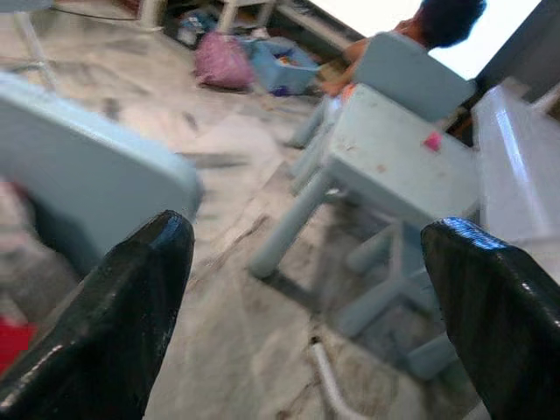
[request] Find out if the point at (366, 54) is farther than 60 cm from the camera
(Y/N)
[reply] Y
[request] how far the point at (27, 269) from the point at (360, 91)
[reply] 105.5 cm
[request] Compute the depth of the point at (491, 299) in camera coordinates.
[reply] 7.1 cm
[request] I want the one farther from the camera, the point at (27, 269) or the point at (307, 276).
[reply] The point at (307, 276)
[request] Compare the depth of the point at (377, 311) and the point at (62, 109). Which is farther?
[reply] The point at (377, 311)
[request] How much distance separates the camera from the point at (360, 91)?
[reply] 111.2 cm
